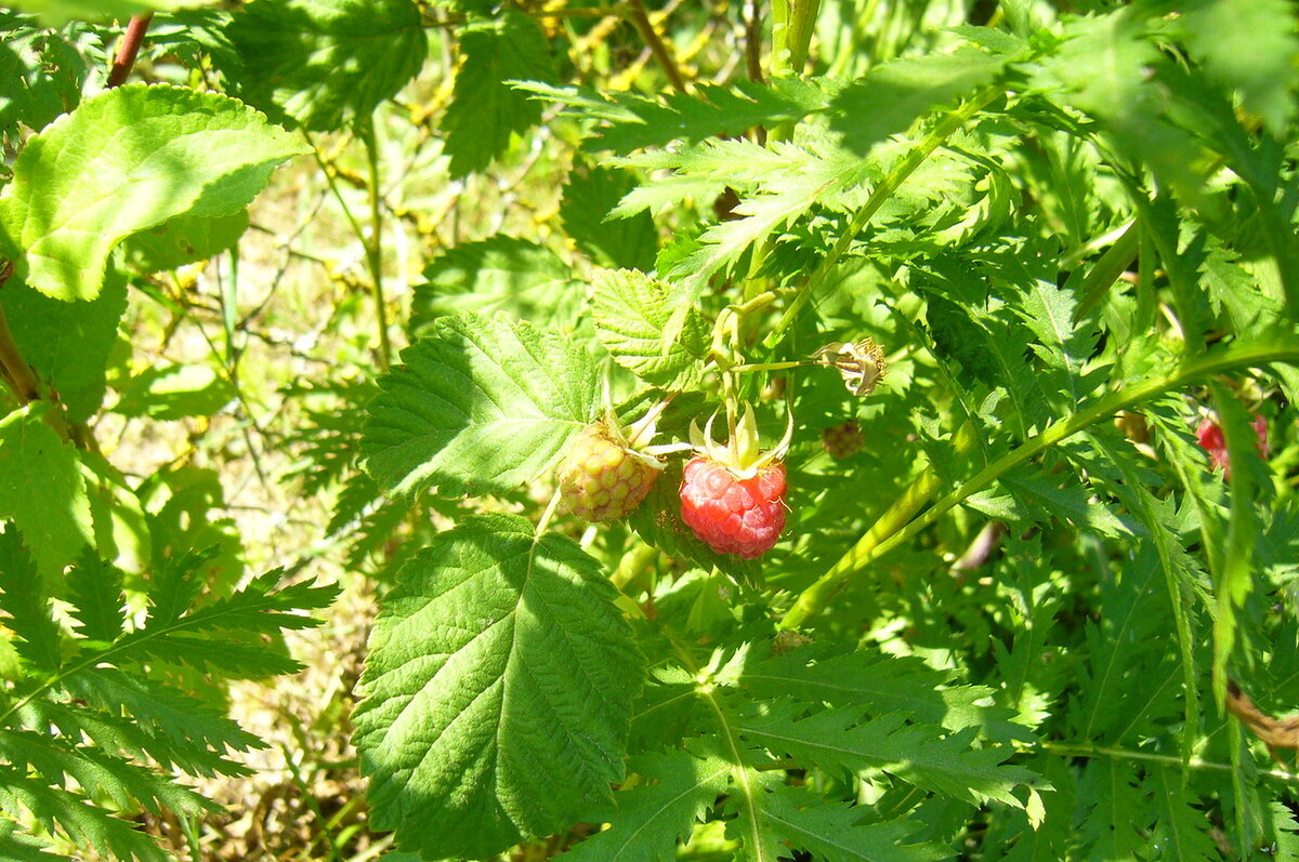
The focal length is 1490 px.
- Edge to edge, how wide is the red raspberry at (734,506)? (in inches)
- 0.7 in
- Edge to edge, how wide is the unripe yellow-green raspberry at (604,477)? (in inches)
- 0.6 in
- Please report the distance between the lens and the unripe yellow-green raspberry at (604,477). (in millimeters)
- 270 mm
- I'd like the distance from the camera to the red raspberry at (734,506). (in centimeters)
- 26.5 cm
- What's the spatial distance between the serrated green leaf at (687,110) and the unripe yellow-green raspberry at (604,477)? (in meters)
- 0.071 m
